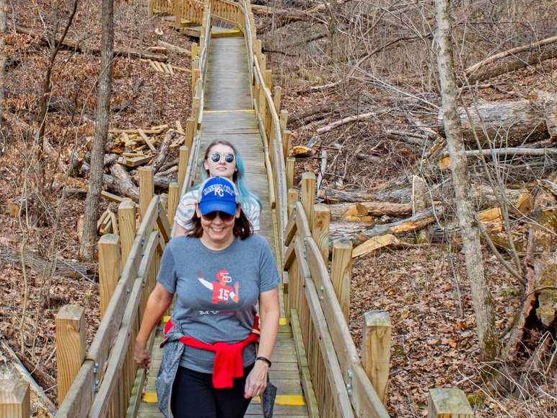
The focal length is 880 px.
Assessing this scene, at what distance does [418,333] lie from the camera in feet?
30.4

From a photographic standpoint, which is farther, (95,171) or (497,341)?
(95,171)

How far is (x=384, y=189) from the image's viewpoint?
45.3 ft

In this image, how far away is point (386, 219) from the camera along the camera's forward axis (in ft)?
41.9

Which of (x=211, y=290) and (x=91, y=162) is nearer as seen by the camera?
(x=211, y=290)

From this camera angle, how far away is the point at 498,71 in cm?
1689

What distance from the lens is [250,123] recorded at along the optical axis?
51.5 ft

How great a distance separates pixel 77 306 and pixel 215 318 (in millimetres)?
611

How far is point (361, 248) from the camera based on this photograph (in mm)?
11642

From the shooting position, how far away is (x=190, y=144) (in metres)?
11.2

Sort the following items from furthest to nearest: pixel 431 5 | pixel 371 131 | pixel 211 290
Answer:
pixel 431 5 > pixel 371 131 > pixel 211 290

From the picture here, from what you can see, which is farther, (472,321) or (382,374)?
(472,321)

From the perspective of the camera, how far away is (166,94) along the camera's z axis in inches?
831

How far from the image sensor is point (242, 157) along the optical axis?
1380 centimetres

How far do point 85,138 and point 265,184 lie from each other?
5.14 m

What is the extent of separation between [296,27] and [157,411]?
2185cm

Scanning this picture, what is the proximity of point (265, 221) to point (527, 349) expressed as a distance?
412 centimetres

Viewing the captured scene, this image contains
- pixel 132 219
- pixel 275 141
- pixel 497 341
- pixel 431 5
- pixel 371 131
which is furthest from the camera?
pixel 431 5

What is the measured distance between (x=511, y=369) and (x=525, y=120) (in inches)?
226

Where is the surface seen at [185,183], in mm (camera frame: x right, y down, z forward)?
(-1137, -304, 10622)

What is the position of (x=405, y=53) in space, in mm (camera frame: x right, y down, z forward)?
(2696, -3305, 19061)

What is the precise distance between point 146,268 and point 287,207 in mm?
3667

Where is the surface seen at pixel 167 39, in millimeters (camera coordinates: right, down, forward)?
(-3352, -5049, 26165)
